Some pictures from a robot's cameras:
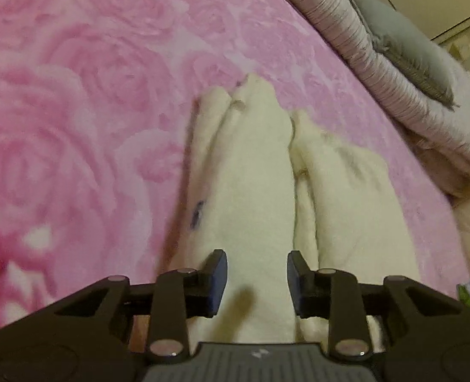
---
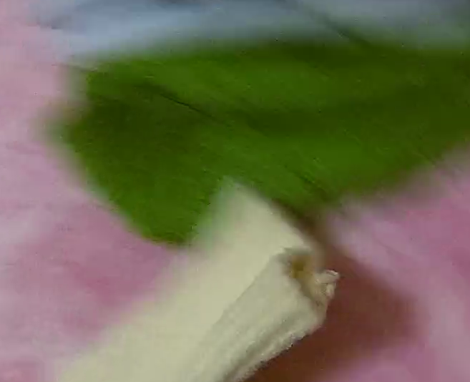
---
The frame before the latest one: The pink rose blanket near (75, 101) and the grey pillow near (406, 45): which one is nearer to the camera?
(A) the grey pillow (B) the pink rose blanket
B
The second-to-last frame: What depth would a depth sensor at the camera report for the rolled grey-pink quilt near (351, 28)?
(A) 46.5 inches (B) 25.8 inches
B
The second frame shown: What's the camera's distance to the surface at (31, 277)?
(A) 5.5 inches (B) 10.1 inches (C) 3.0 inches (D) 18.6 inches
B
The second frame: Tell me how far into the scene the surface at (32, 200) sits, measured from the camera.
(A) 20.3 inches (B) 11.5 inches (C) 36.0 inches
B
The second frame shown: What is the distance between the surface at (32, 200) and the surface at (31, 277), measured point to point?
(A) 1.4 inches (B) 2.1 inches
B
